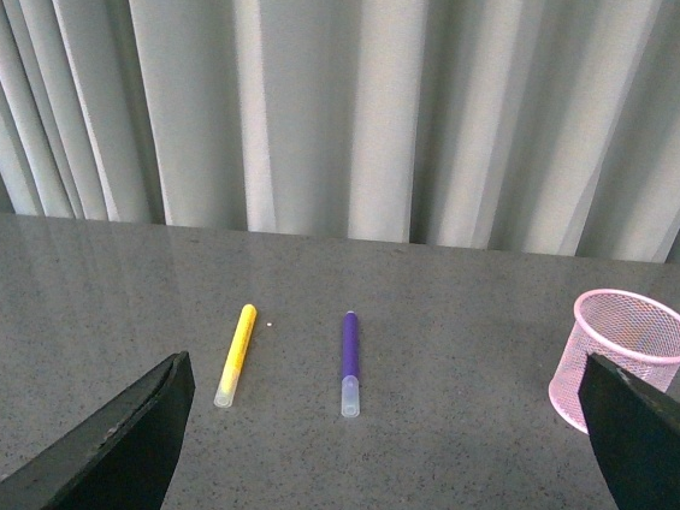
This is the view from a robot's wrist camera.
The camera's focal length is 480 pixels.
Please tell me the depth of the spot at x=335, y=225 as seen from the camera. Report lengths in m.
roughly 0.714 meters
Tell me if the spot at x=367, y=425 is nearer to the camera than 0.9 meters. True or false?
true
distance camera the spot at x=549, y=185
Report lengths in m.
roughly 0.644 meters
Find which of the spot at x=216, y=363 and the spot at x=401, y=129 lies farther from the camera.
the spot at x=401, y=129
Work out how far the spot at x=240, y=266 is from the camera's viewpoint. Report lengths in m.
roughly 0.610 meters
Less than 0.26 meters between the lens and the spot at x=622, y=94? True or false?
false
